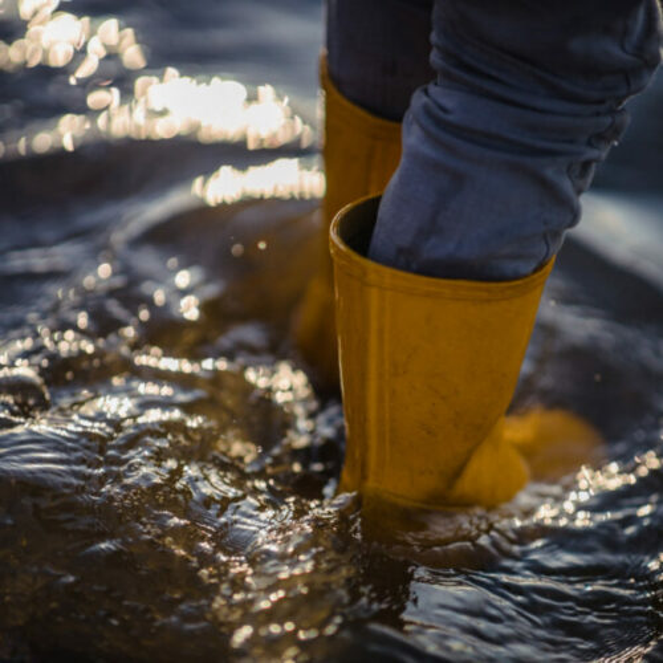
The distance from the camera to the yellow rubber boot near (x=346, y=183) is 96cm.
